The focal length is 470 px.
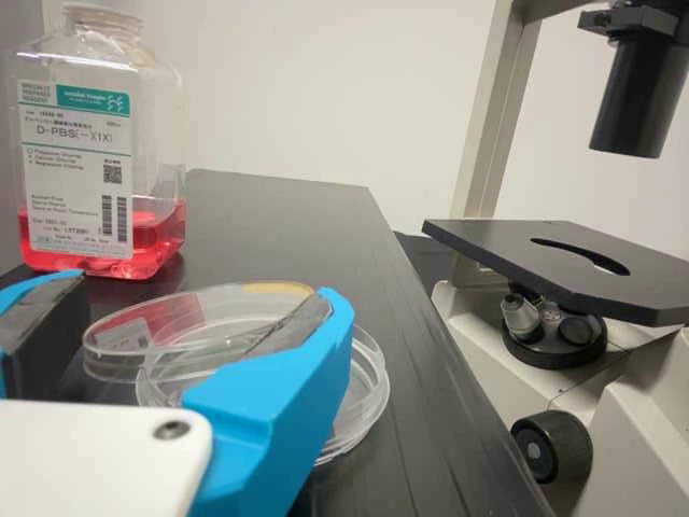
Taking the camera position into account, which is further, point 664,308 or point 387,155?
point 387,155

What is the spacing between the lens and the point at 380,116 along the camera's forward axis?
102.9cm

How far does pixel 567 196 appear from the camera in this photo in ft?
3.521

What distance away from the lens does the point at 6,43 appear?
0.286 m

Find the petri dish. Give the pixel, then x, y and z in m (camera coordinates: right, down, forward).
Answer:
(361, 400), at (0.006, 0.054, 0.178)

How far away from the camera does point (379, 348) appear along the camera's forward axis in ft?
0.759

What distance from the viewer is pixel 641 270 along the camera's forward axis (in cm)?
34.0

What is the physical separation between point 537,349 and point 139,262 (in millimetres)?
285

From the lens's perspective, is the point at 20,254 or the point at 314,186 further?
the point at 314,186

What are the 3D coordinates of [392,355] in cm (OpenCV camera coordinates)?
(2.3, 4.7, 22.5)

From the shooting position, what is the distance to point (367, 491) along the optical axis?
0.145 meters

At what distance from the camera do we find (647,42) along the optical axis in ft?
0.984

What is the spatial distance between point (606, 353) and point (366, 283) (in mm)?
196

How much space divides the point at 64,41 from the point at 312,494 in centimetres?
24.8

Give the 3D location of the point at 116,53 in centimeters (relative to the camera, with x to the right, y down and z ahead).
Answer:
(-11.7, -10.5, 24.4)

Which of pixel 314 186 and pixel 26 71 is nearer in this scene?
pixel 26 71

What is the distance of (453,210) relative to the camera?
474 mm

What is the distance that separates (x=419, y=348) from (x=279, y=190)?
383 mm
